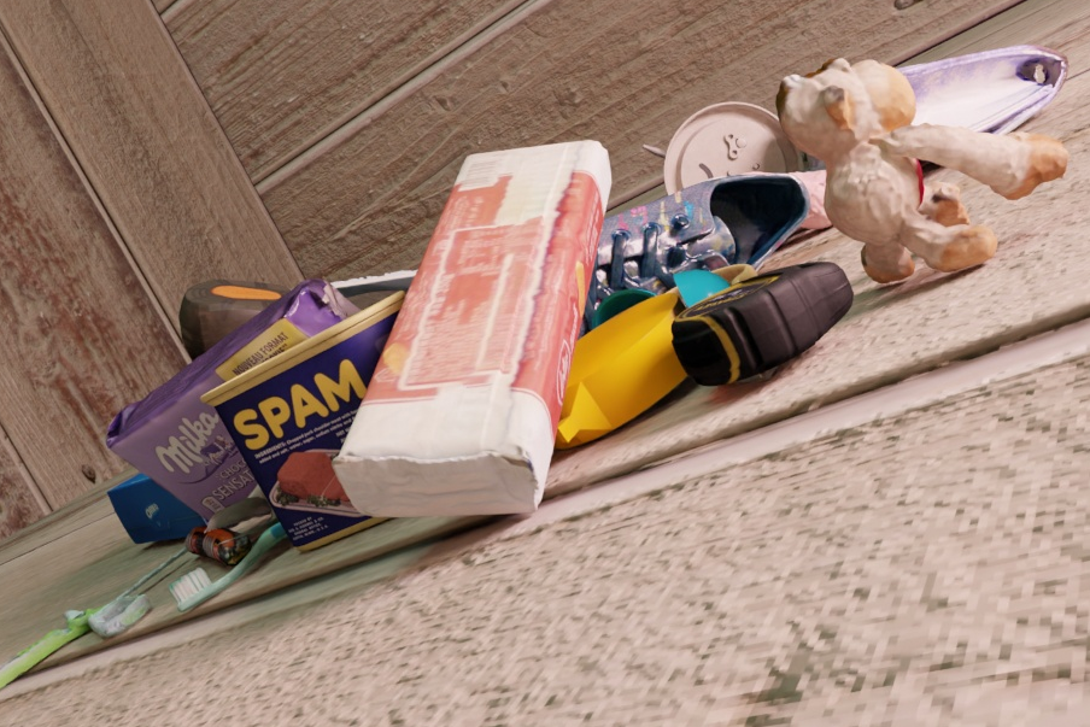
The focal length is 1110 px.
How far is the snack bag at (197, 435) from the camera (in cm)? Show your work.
Edge pixels: (135, 468), (356, 307)
Real size: about 16.2 cm
Size in pixels = sqrt((356 - 135)^2 + (468 - 307)^2) = 273 px
Depth = focal length * real size / size in pixels = 1110 * 16.2 / 273 = 65.9 cm
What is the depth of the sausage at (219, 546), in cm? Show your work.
Edge pixels: (188, 533), (246, 554)
Real size: about 3.7 cm
Size in pixels = sqrt((246 - 188)^2 + (554 - 533)^2) = 62 px
Depth = focal length * real size / size in pixels = 1110 * 3.7 / 62 = 66.2 cm
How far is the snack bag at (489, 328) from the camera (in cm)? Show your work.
Edge pixels: (511, 149), (430, 516)
Real size: about 16.4 cm
Size in pixels = sqrt((511 - 430)^2 + (516 - 149)^2) = 376 px
Depth = focal length * real size / size in pixels = 1110 * 16.4 / 376 = 48.4 cm
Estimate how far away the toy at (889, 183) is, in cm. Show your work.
Edge pixels: (795, 145), (1064, 145)
Real size: about 11.0 cm
Size in pixels = 1064 - 795 = 269 px
Depth = focal length * real size / size in pixels = 1110 * 11.0 / 269 = 45.4 cm
